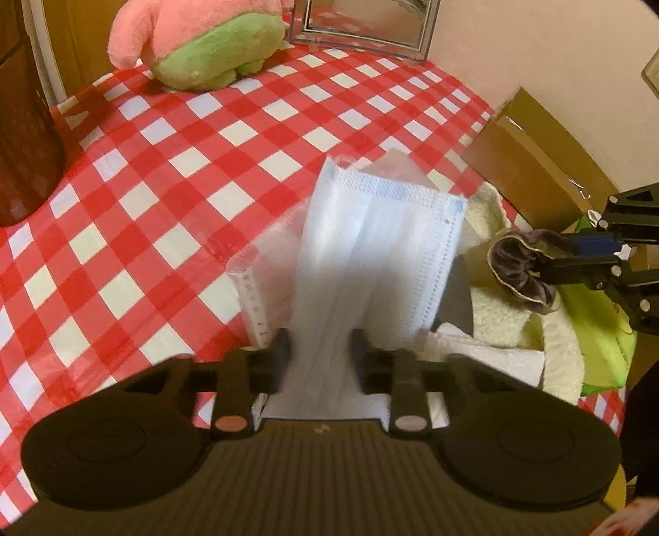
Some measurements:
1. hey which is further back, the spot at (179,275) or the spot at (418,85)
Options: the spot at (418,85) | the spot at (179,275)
the spot at (418,85)
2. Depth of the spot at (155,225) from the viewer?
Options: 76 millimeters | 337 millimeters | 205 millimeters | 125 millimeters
205 millimeters
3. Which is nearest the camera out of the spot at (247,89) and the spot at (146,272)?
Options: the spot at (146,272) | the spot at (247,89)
the spot at (146,272)
